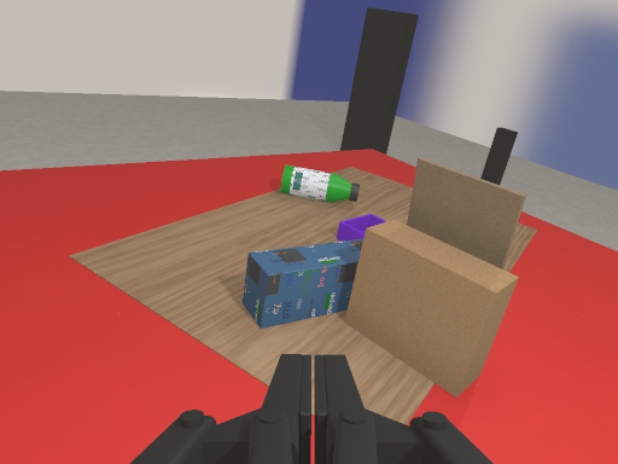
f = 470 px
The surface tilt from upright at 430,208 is 10 degrees.
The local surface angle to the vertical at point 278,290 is 0 degrees.
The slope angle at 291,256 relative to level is 0 degrees.
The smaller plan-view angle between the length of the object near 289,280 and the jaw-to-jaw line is 31 degrees.
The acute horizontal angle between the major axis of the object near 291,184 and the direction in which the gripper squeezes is 6 degrees.
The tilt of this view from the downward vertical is 66 degrees.
